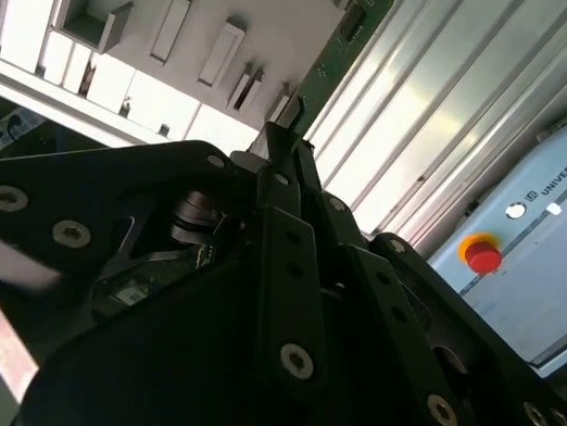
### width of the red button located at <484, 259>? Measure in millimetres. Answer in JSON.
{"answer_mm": 30}

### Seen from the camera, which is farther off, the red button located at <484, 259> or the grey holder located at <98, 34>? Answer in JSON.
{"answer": "red button"}

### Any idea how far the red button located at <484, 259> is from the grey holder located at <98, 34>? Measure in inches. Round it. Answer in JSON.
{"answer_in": 15}

